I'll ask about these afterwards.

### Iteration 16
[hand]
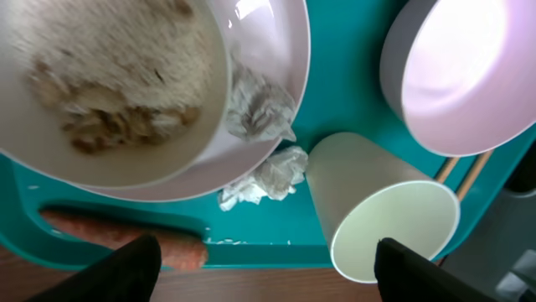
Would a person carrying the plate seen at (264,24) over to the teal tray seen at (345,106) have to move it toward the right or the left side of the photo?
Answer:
right
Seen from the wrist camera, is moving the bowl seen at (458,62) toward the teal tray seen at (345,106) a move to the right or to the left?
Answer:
left
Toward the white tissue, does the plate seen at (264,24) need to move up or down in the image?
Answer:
down

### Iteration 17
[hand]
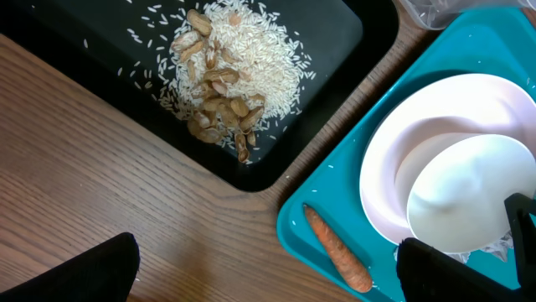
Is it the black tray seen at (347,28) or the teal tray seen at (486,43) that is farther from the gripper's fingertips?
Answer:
teal tray
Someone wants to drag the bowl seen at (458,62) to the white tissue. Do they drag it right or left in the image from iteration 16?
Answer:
left
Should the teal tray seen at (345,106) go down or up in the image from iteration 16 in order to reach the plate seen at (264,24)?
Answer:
up
